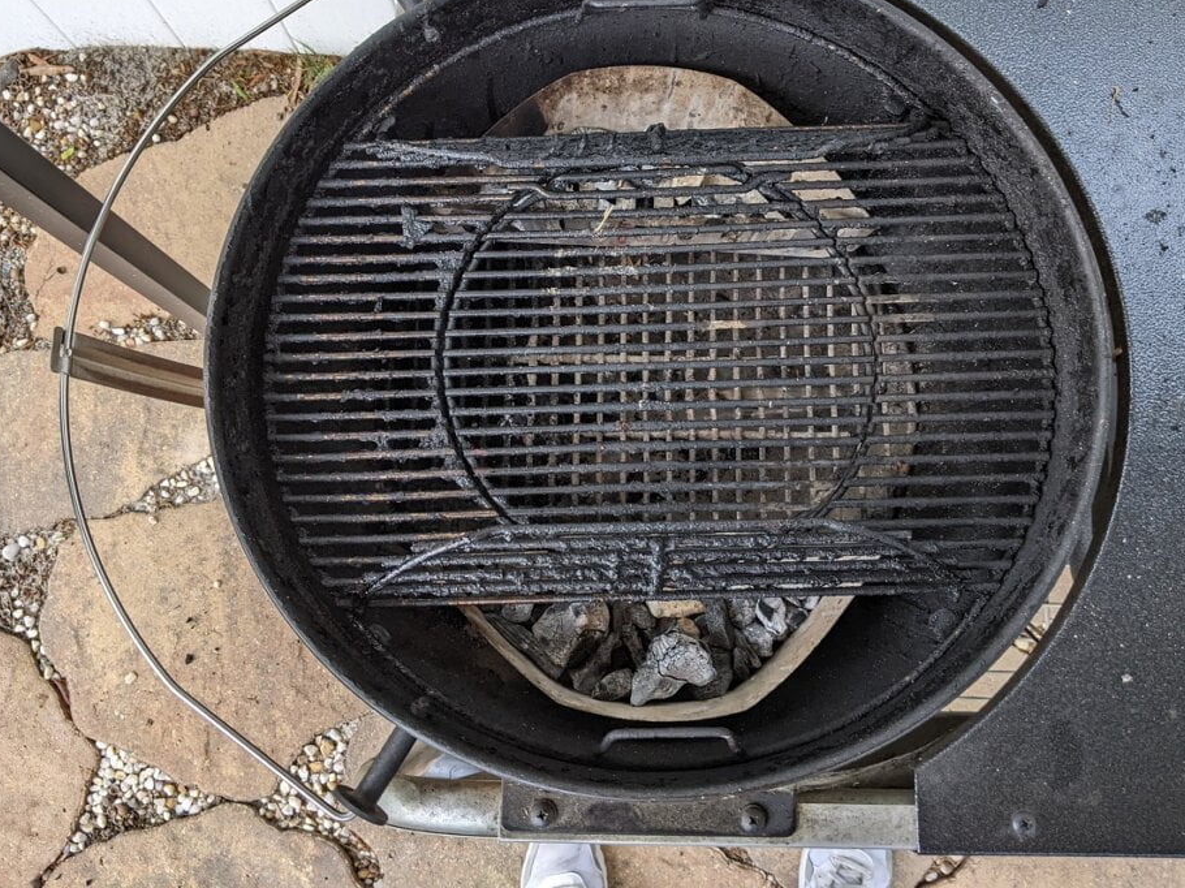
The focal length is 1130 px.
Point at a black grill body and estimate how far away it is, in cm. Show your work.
Location: (466, 271)
Endpoints: (214, 357), (1107, 365)
Size in pixels = √((1107 − 214)² + (365 − 357)²) = 893 px
Actual size ≈ 59.2 cm
Depth = focal length × actual size ÷ size in pixels = 1130 × 59.2 ÷ 893 = 74.9 cm
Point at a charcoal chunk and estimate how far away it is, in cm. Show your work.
Location: (572, 629)
Endpoints: (543, 647), (607, 610)
Size in pixels = √((607 − 543)² + (647 − 610)²) = 74 px
Actual size ≈ 5.5 cm
Depth = focal length × actual size ÷ size in pixels = 1130 × 5.5 ÷ 74 = 84.0 cm
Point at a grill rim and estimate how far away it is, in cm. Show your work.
Location: (405, 682)
Endpoints: (219, 449), (1106, 336)
Size in pixels = √((1106 − 219)² + (449 − 336)²) = 894 px
Actual size ≈ 55.8 cm
Depth = focal length × actual size ÷ size in pixels = 1130 × 55.8 ÷ 894 = 70.5 cm
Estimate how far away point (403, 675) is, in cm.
74.1
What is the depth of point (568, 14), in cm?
77.2
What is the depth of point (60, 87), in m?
1.161
